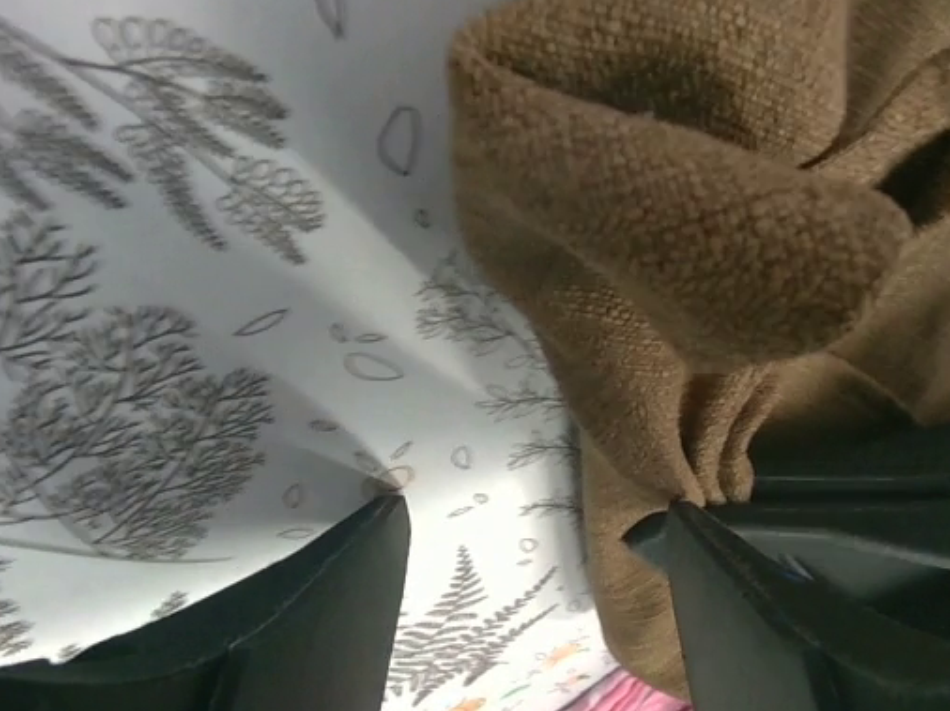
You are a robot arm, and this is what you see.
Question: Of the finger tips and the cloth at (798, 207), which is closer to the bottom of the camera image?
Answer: The finger tips

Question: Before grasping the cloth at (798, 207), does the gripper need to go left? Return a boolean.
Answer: False

